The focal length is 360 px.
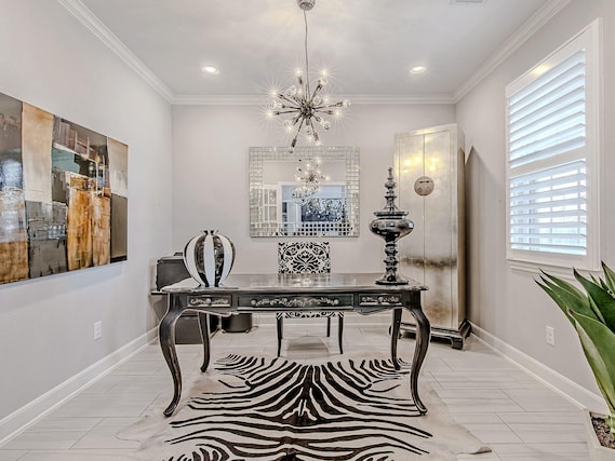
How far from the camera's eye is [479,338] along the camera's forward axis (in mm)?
3550

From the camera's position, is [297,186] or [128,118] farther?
[297,186]

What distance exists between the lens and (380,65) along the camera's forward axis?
3372mm

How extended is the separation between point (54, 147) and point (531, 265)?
3382 millimetres

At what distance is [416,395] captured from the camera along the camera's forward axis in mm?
2167

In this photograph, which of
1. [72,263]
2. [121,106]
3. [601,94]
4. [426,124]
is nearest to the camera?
[601,94]

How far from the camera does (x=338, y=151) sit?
4209mm

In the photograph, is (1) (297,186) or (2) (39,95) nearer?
(2) (39,95)

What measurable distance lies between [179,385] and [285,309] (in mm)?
803

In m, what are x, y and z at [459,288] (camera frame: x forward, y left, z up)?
(3.48, -1.50, -0.58)

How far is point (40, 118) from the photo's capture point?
2.15 meters

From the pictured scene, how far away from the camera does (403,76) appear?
11.9ft

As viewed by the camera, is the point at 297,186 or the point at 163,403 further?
the point at 297,186

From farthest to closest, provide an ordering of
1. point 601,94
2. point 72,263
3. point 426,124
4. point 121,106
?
1. point 426,124
2. point 121,106
3. point 72,263
4. point 601,94

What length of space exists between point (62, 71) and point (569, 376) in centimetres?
389

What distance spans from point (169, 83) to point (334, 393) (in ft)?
11.4

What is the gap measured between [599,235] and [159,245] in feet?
12.5

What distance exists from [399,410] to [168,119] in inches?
149

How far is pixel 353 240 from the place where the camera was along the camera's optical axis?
4238mm

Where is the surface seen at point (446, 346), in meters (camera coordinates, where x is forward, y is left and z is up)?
(3.41, -1.35, -1.12)

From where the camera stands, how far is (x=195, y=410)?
2.22m

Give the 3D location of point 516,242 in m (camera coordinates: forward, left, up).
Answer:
(2.84, -1.69, -0.10)

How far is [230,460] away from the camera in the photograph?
1.74m
